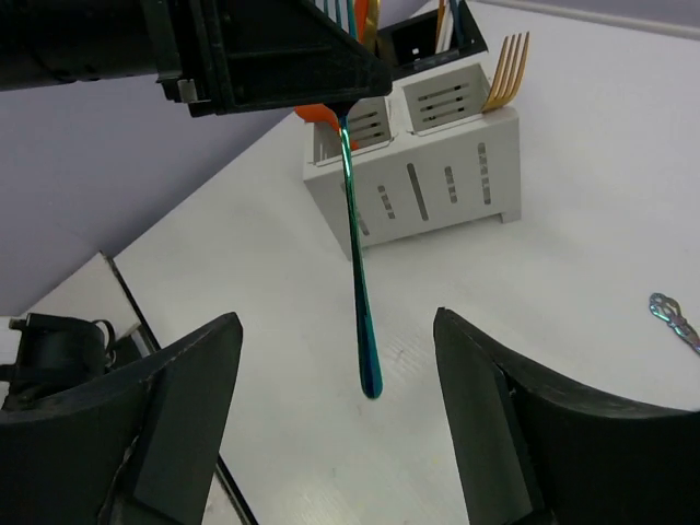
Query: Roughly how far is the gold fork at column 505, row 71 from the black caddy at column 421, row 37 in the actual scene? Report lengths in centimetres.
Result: 20.6 cm
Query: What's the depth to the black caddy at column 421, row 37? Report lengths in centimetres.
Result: 48.2 cm
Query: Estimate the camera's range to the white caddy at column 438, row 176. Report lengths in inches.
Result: 15.3 in
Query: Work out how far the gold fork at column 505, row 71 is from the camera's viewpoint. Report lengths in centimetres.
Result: 31.4 cm
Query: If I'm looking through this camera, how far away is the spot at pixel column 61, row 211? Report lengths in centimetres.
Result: 58.5 cm
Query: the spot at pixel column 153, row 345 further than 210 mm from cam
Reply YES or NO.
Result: YES
